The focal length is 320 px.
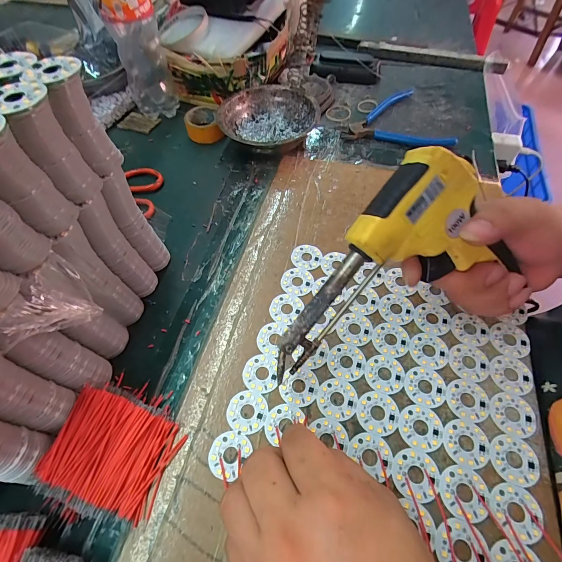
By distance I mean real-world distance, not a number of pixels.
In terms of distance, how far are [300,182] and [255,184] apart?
2.16 inches

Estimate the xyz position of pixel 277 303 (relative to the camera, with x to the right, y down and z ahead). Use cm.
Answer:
(-0.3, 2.1, 29.1)

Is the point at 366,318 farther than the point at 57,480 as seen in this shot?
Yes

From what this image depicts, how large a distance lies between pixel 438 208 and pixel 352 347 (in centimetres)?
12.5

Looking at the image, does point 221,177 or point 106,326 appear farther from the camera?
point 221,177

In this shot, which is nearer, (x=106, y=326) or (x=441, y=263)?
(x=441, y=263)

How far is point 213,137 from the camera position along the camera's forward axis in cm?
42.8

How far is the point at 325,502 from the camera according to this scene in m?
0.142

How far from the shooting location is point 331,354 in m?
0.264

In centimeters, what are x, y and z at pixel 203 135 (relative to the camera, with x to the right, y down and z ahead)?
(-10.4, -19.5, 42.9)

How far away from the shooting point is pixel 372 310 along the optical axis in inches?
11.19

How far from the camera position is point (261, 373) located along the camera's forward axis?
0.258m

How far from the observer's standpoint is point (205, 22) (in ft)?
1.542

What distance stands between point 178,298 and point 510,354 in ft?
0.951

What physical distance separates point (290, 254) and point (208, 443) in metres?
0.183

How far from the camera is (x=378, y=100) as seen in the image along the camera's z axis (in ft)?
1.593

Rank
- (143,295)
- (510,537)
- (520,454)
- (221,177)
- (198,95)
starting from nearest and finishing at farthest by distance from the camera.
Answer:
(510,537) < (520,454) < (143,295) < (221,177) < (198,95)

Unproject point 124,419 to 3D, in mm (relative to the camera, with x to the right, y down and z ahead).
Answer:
(-110, 97, 223)

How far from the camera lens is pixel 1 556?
18.2 centimetres

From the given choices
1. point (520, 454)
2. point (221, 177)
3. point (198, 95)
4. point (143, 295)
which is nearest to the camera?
point (520, 454)

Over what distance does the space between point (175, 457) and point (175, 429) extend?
0.018 m

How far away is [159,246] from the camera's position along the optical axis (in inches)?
12.28

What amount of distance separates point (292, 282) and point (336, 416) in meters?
0.124
